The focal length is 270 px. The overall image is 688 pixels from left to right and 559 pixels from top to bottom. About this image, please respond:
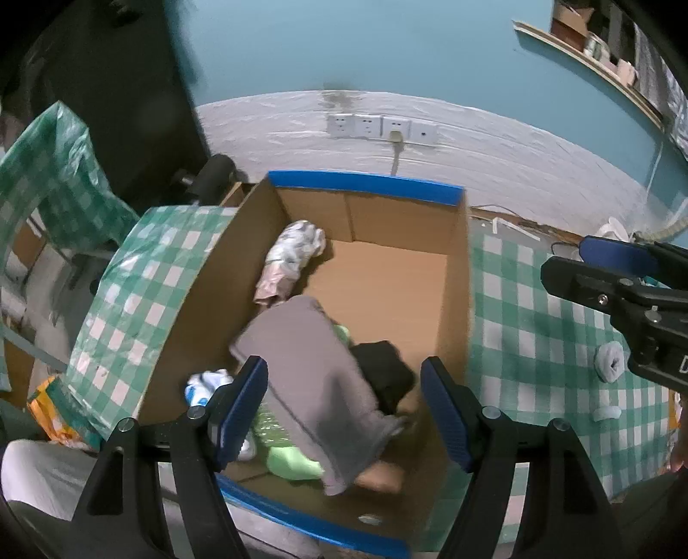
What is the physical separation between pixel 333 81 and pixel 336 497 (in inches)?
34.79

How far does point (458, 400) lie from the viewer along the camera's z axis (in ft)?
0.258

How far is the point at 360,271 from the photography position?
0.327 m

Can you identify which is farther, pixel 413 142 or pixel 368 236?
pixel 413 142

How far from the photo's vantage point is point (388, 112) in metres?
0.641

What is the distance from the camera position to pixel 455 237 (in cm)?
25.5

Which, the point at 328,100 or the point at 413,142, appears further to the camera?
the point at 413,142

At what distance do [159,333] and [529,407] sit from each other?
1.638 feet

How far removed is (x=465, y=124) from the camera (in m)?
0.605

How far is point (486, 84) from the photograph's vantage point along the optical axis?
47.2 cm

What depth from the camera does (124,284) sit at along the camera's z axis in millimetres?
345

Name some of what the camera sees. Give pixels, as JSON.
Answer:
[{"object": "wooden shelf", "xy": [589, 60]}, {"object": "teal wall", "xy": [387, 47]}]

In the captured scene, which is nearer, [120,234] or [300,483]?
[300,483]

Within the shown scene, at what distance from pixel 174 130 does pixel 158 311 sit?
27.77 inches

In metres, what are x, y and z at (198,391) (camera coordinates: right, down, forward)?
(-0.130, 0.092, 0.200)

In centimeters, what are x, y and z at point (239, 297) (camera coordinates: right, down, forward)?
(-11.4, 0.9, 27.9)

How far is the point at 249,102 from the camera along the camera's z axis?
2.174 ft

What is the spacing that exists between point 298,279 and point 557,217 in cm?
103.7
